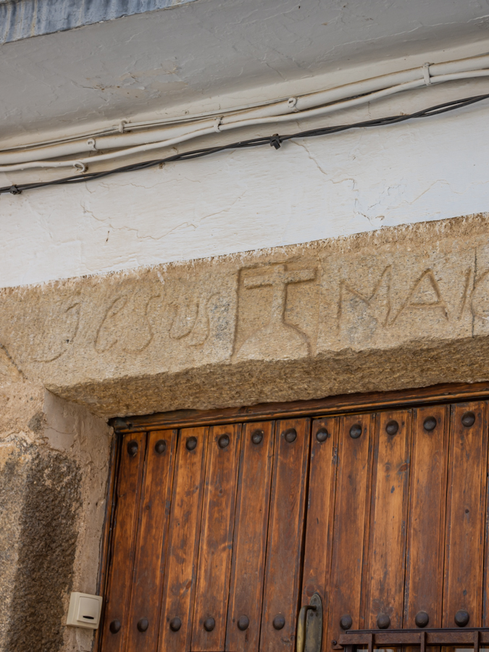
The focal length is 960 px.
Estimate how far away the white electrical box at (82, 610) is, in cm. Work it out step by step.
Endpoints: (87, 593), (82, 627)
Actual span ≈ 9.8 cm
Apparent span = √((87 − 82)² + (627 − 593)²) = 34 px
Distance from the camera = focal length × actual span / apparent span = 960 × 9.8 / 34 = 276.7 cm
